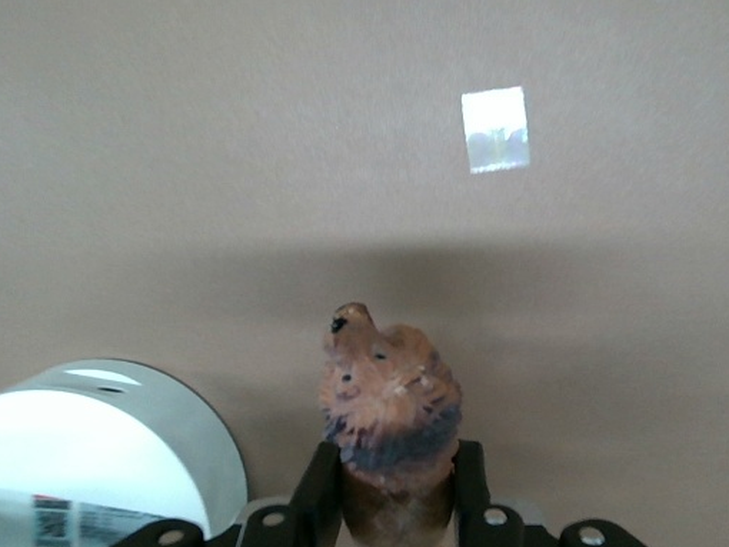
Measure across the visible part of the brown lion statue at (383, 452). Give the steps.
Physical span ≈ 2.8 cm
Edges: (340, 452), (456, 452)
Span in the image = 456 − 340 = 116 px
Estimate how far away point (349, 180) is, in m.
0.218
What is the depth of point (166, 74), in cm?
21.4
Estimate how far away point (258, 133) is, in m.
0.216
